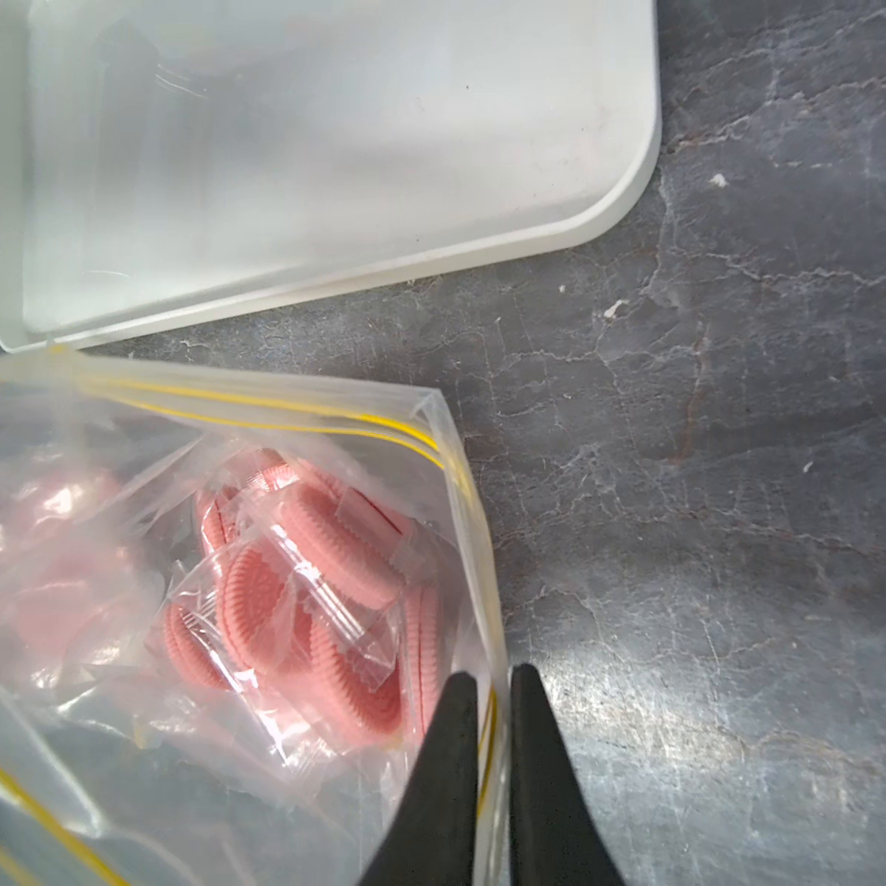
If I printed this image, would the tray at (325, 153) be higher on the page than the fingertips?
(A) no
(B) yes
B
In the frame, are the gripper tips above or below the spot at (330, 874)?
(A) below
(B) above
B
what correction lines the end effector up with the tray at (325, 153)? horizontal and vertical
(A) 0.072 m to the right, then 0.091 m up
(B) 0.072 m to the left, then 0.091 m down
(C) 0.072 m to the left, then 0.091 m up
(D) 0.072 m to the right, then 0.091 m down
C
